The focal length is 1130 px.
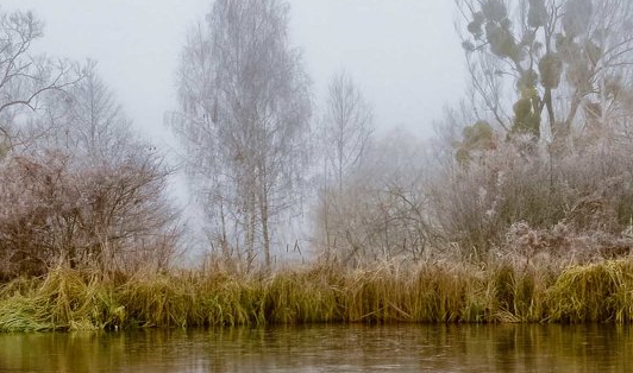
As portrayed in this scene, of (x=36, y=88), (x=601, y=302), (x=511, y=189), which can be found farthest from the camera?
(x=36, y=88)

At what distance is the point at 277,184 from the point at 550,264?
84.1ft

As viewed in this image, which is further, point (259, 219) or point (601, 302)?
point (259, 219)

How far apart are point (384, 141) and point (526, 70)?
22415 millimetres

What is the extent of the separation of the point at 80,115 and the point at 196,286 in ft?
94.1

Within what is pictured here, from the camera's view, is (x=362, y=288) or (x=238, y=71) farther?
(x=238, y=71)

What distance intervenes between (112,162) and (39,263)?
3.67 meters

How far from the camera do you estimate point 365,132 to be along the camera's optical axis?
47597 mm

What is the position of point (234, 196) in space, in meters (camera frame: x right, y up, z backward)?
(-2.84, -0.36, -39.72)

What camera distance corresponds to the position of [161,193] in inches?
703

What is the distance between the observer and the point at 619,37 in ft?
125

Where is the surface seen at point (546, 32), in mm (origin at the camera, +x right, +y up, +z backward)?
(7781, 5198, -38077)

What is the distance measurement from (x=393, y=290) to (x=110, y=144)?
84.7 feet

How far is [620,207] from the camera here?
1839 centimetres

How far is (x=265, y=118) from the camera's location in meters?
40.8

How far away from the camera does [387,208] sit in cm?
2195

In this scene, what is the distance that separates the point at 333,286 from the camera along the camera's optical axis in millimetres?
16457

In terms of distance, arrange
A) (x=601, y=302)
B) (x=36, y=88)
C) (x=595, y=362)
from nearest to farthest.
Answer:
(x=595, y=362) < (x=601, y=302) < (x=36, y=88)

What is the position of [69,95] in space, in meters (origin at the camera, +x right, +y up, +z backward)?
(-8.17, 3.00, -38.04)

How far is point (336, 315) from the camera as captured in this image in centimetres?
1648

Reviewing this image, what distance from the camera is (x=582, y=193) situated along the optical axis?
18306mm

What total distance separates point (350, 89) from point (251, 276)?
106 feet

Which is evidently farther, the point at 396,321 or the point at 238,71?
the point at 238,71
